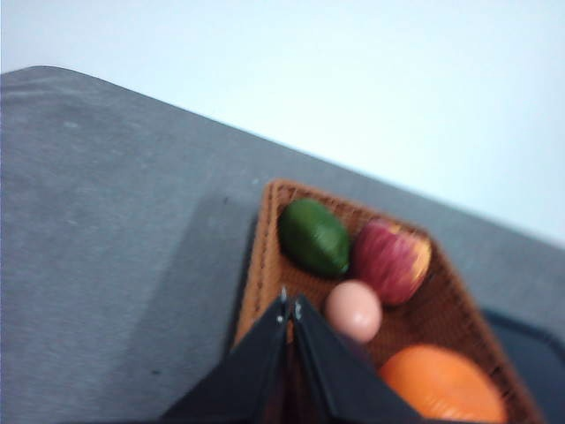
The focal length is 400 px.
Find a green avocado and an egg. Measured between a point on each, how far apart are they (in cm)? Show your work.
Green avocado: pixel (312, 236), depth ≈ 36.6 cm
Egg: pixel (351, 311), depth ≈ 30.1 cm
Difference across the image ≈ 5.8 cm
Depth difference = 36.6 − 30.1 = 6.5 cm
Straight-line distance = √(difference across the image² + depth difference²) = √(5.8² + 6.5²) = 8.7 cm
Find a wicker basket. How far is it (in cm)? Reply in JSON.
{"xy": [440, 315], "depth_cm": 35.4}
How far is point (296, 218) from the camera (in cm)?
37.5
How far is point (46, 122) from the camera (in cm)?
47.7
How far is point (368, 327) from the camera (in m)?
0.30
